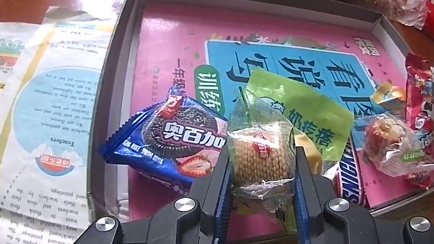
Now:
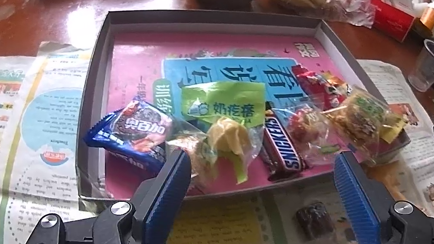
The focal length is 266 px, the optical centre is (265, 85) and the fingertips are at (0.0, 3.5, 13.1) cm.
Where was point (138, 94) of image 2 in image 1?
[175, 83]
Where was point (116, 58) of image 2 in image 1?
[145, 33]
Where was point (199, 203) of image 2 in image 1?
[260, 241]
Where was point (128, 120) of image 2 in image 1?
[169, 126]
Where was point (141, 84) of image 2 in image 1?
[178, 71]
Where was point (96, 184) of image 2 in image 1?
[114, 210]
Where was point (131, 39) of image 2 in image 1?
[164, 11]
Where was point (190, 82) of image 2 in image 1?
[242, 72]
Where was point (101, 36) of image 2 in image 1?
[129, 3]
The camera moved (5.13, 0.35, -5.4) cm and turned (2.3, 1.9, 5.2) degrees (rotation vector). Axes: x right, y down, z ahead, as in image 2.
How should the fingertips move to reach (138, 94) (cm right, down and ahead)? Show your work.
In image 1: (175, 83)
Lens distortion: too large to triangulate
Estimated depth ≈ 23.5 cm
Right of the camera ≈ -12.2 cm
Down from the camera ≈ 0.8 cm
From the fingertips = (right, down, depth) - fingertips = (-12.2, 0.8, 23.5) - (0.0, 3.5, 13.1) = (-12.2, -2.7, 10.4) cm
Between the fingers? no
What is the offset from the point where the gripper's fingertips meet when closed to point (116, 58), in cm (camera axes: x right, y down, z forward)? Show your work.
In image 1: (145, 33)
Lens distortion: too large to triangulate
Estimated depth ≈ 25.6 cm
Right of the camera ≈ -16.2 cm
Down from the camera ≈ -3.0 cm
From the fingertips = (right, down, depth) - fingertips = (-16.2, -3.0, 25.6) - (0.0, 3.5, 13.1) = (-16.2, -6.5, 12.5) cm
Between the fingers? no
